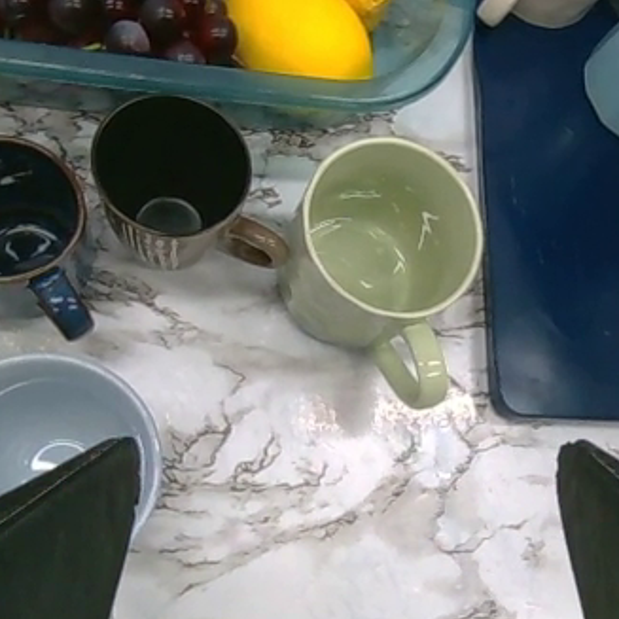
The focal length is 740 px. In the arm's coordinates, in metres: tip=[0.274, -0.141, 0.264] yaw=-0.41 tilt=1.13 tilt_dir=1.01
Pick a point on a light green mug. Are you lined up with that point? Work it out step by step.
Light green mug: pixel (377, 252)
Where the gripper would land if lowered vertically: (219, 510)
Offset right in the picture ~ 0.081 m
Offset up in the picture ~ 0.147 m
Picture right, in the arm's axes = (cos(yaw), sin(yaw)) = (cos(-0.41), sin(-0.41)) = (0.917, -0.399)
Picture up, in the arm's axes = (-sin(yaw), cos(yaw)) = (0.399, 0.917)
Move = offset right * picture right + offset up * picture up = 0.081 * (0.917, -0.399) + 0.147 * (0.399, 0.917) = (0.133, 0.102) m
Goal = tip + move = (0.274, -0.141) + (0.133, 0.102) = (0.407, -0.039) m
Length of the move = sqrt(0.133**2 + 0.102**2) = 0.168 m
Lined up (within 0.02 m)? 0.168 >= 0.02, so no
